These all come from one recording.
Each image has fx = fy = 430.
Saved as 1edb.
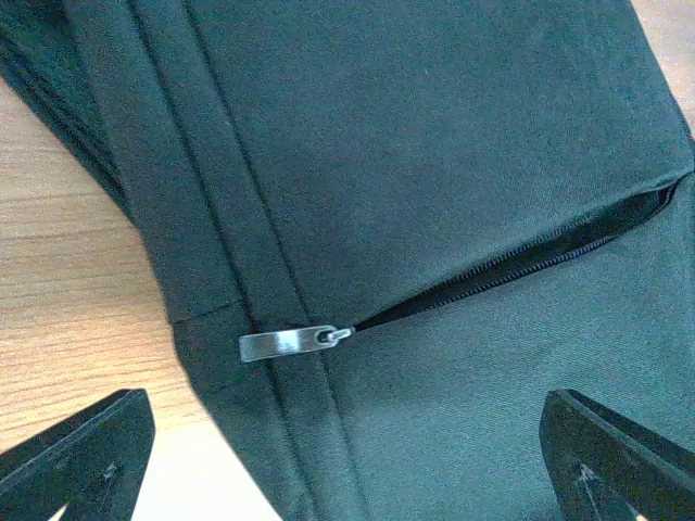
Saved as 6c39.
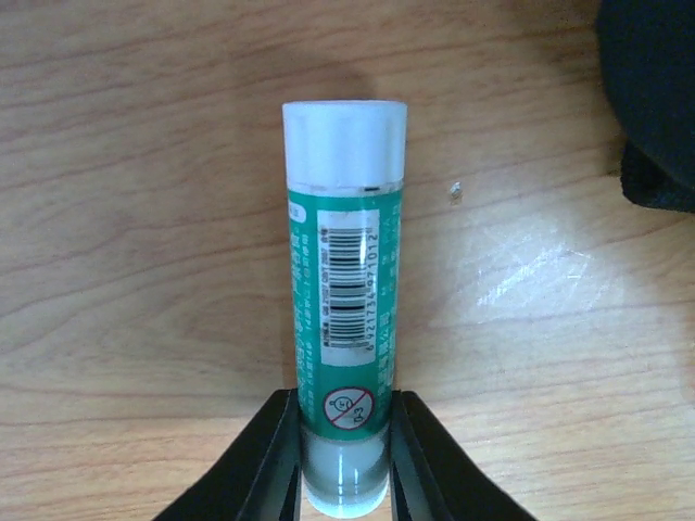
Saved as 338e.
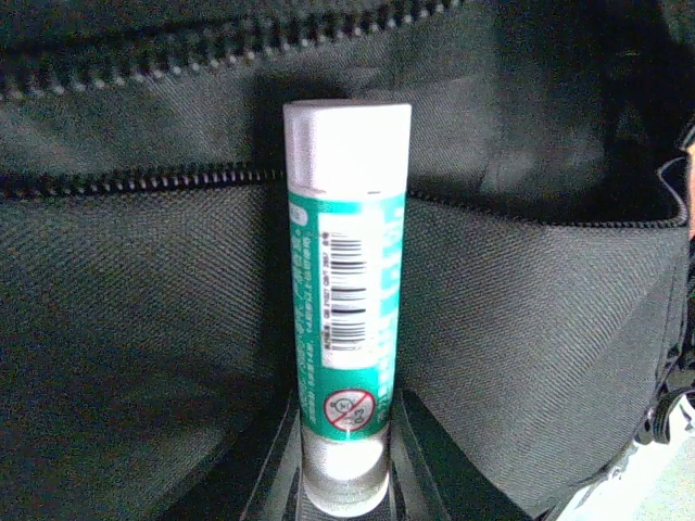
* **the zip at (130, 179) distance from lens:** 7.1 centimeters
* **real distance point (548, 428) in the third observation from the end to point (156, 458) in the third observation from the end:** 16.7 centimeters
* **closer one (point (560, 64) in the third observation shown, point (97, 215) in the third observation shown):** point (97, 215) in the third observation shown
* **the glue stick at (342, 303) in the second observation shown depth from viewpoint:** 7.2 centimeters
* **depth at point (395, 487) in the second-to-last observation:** 8.9 centimeters
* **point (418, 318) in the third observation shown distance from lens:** 8.7 centimeters
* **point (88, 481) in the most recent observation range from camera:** 8.9 centimeters
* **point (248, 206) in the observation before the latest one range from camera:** 8.4 centimeters
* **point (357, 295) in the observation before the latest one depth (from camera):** 7.1 centimeters
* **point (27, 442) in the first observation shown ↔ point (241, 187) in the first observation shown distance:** 10.4 centimeters
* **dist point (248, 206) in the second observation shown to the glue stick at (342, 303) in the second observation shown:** 2.8 centimeters
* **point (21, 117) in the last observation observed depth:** 6.5 centimeters
